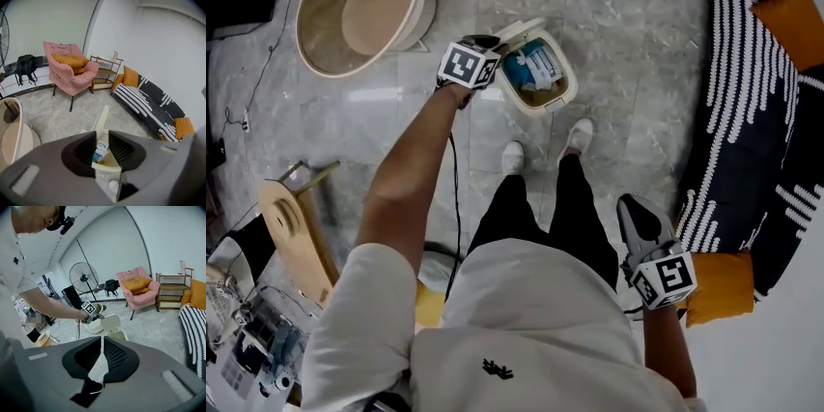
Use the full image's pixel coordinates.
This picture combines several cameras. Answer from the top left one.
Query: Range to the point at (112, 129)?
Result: 0.813 metres
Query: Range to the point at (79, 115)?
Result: 0.801 metres
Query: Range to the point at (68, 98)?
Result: 0.957 metres
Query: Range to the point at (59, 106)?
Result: 0.788 metres
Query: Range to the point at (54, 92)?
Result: 0.875 metres
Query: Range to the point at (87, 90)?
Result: 1.272 metres
